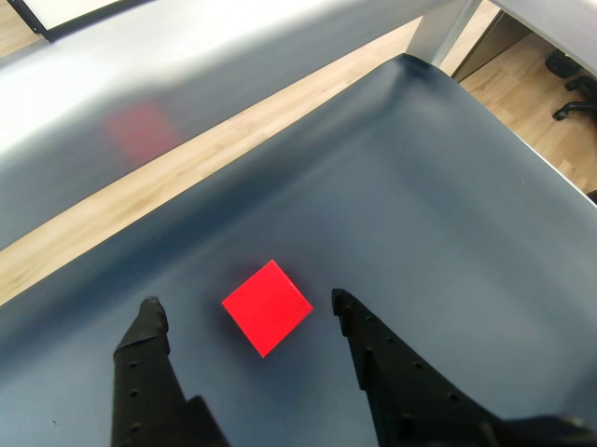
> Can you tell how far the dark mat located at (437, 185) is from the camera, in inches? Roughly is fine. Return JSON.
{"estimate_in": 10}
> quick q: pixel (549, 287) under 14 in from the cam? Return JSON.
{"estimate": true}
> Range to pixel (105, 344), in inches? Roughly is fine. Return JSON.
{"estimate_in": 8}
